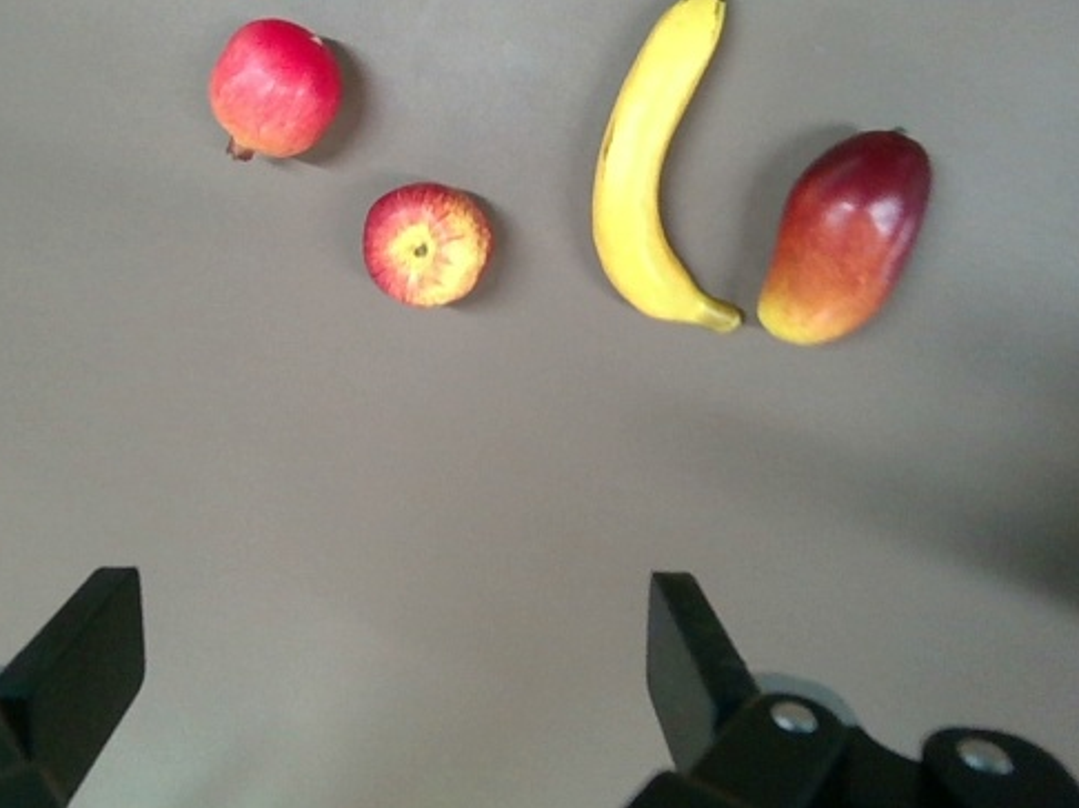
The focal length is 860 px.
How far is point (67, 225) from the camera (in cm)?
61.3
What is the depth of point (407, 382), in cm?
57.1
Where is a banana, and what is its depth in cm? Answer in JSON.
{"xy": [642, 265], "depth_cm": 48.2}
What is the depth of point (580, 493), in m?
0.554
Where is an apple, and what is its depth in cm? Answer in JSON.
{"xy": [425, 231], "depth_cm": 48.7}
